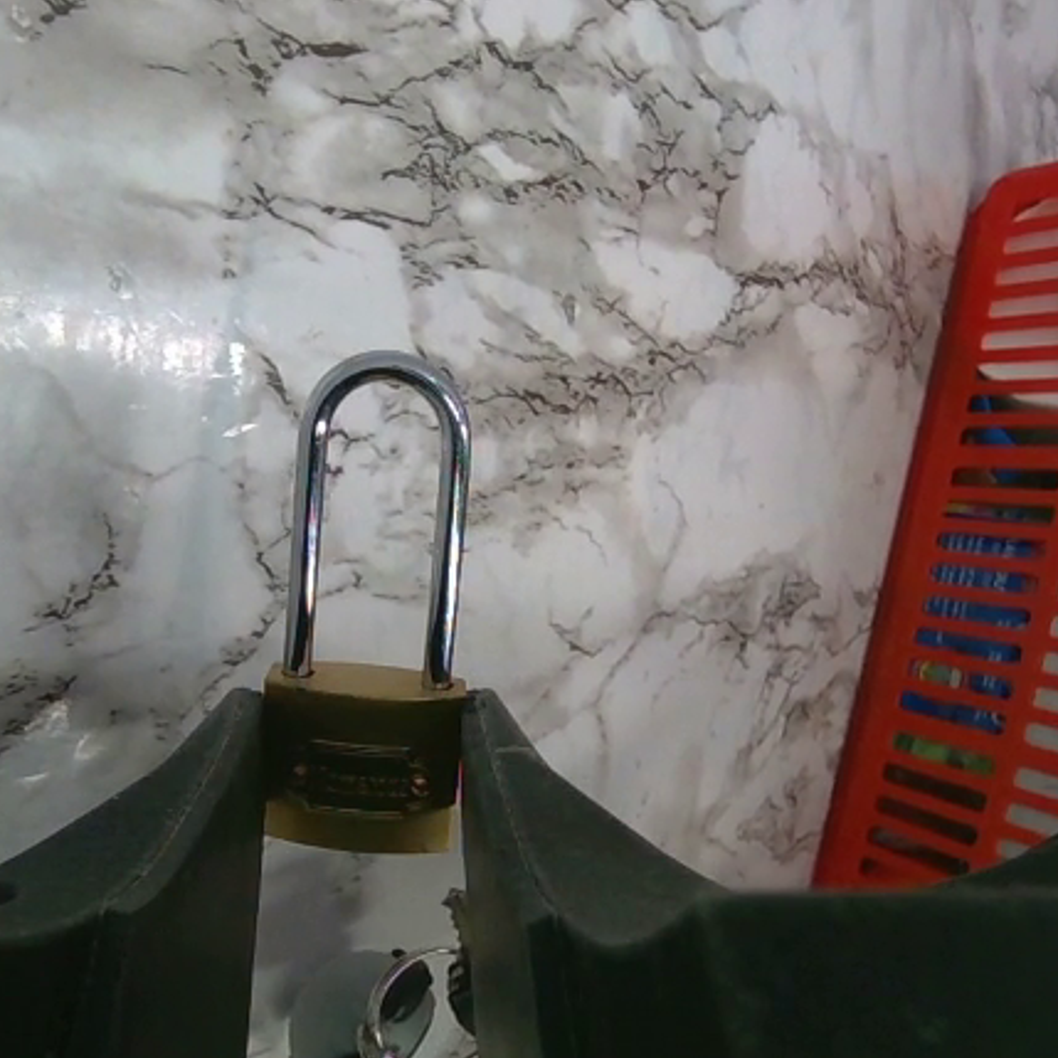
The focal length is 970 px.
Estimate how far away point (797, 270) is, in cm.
31.9
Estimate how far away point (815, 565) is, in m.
0.38
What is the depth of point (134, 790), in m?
0.10
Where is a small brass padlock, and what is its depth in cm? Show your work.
Pixel: (358, 736)
Edges: (354, 848), (387, 354)
Size in pixels = √((387 − 354)² + (848 − 354)²) = 495 px
Real size ≈ 7.4 cm
Distance = focal length × real size / size in pixels = 970 × 7.4 / 495 = 14.5 cm
